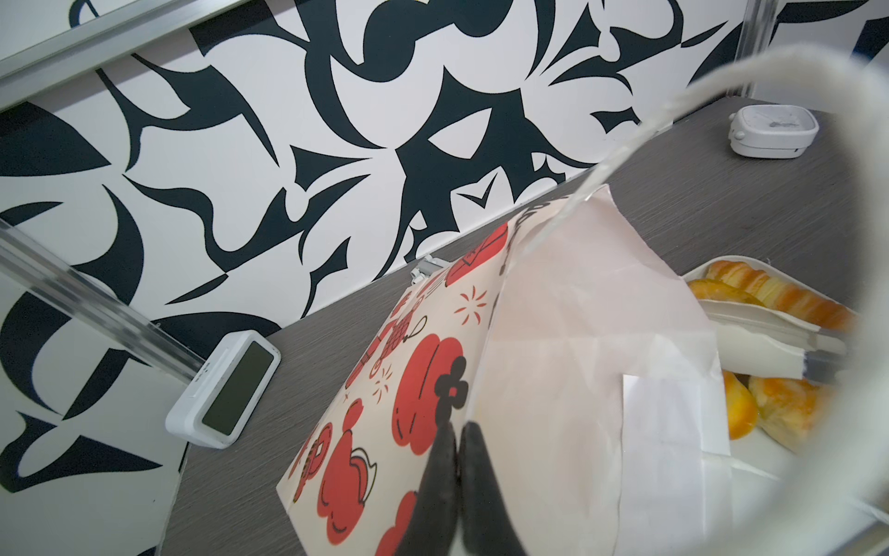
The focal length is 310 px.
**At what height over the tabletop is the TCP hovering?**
24.5 centimeters.

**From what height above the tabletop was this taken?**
34.2 centimeters.

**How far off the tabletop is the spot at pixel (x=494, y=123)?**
13.9 centimeters.

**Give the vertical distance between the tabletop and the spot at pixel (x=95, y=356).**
12.4 centimeters.

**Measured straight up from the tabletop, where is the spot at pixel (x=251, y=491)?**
0.0 centimeters.

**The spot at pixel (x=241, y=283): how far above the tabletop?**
9.1 centimeters.

